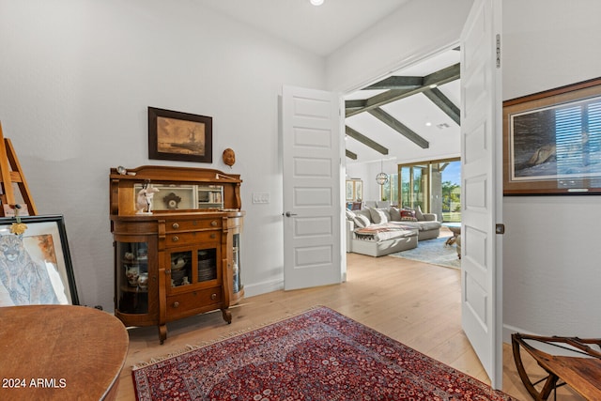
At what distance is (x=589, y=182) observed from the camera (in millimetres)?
1744

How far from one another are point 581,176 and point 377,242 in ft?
11.3

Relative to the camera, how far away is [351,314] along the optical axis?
2.54 m

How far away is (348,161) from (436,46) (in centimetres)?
993

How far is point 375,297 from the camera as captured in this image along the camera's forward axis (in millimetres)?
2977

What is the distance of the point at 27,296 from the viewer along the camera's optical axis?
1471 millimetres

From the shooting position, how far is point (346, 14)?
2902 millimetres

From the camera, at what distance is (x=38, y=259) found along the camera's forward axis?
160 centimetres

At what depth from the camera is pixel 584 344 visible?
61.2 inches

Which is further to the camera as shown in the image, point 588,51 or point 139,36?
point 139,36

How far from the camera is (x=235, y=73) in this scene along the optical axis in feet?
9.82

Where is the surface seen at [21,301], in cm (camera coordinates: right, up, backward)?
(-147, -53, -142)

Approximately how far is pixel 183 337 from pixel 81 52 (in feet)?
8.07

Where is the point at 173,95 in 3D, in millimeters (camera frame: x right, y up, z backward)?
(-1229, 1016, -2617)

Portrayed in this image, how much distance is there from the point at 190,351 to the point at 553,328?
2549 mm

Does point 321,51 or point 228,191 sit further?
point 321,51

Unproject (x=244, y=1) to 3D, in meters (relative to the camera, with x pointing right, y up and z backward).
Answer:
(-0.56, 2.00, -2.72)

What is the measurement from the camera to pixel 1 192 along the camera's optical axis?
168 cm

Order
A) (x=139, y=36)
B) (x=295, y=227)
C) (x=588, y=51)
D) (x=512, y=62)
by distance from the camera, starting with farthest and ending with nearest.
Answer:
(x=295, y=227)
(x=139, y=36)
(x=512, y=62)
(x=588, y=51)

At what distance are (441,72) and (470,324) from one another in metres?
4.81

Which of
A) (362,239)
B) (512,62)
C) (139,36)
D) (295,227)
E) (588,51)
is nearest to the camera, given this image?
(588,51)

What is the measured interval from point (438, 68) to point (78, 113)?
548 centimetres

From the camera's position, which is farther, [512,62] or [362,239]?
[362,239]
